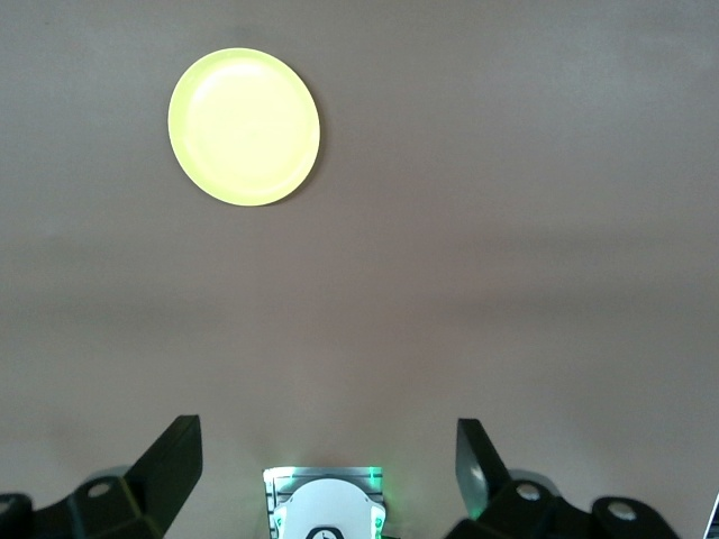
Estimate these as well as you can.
Question: Before the grasp: does the yellow plate fit within a 100mm grip aperture?
Options: No | Yes
Answer: No

Question: Can you tell how far the yellow plate is from the camera?
Options: 387mm | 764mm | 544mm | 1073mm
Answer: 544mm

